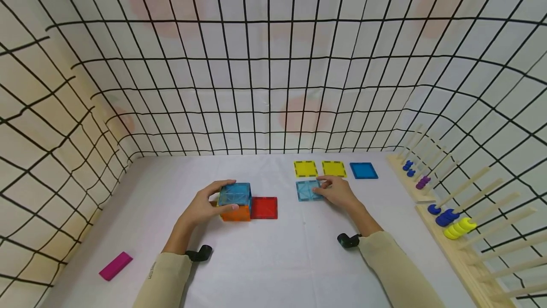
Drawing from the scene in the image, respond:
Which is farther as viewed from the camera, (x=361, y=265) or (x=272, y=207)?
(x=272, y=207)

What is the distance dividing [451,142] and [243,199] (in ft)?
1.979

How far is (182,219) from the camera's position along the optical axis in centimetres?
47.9

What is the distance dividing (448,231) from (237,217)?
53.8 centimetres

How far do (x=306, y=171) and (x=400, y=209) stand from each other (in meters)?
0.293

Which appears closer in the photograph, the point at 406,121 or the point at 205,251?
the point at 205,251

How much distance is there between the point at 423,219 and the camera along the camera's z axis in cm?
56.8

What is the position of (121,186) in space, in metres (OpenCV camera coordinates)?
(-0.465, 0.110, 0.648)

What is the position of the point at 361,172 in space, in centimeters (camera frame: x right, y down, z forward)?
(31.2, 6.7, 69.4)

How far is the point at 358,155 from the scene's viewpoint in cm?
74.6

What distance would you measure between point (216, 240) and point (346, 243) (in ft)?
1.066

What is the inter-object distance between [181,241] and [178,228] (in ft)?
0.104

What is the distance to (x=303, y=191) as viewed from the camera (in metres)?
0.638

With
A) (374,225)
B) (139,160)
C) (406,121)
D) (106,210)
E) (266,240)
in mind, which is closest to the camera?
(374,225)

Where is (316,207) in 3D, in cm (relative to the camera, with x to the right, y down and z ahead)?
(13.7, 16.8, 60.0)

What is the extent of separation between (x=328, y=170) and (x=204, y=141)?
44.3 cm

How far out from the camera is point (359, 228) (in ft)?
1.609

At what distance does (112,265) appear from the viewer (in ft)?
1.530

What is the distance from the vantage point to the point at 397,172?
0.678 meters

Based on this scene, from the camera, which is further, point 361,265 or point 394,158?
point 394,158

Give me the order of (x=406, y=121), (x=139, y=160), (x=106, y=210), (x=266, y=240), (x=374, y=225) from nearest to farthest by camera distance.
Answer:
(x=374, y=225)
(x=266, y=240)
(x=106, y=210)
(x=406, y=121)
(x=139, y=160)

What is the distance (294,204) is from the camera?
606mm

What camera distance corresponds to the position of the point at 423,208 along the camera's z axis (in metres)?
0.586
